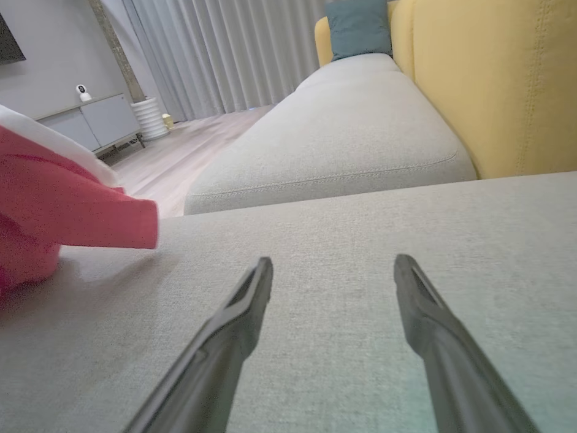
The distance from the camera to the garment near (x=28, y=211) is 0.26 m.
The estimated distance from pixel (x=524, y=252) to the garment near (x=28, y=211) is 0.37 m.
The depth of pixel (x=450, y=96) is 0.66 m.
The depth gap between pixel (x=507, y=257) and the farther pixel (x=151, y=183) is 1.83 m.
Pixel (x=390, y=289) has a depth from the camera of 0.19 m.
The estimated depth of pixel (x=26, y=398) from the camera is 0.20 m.
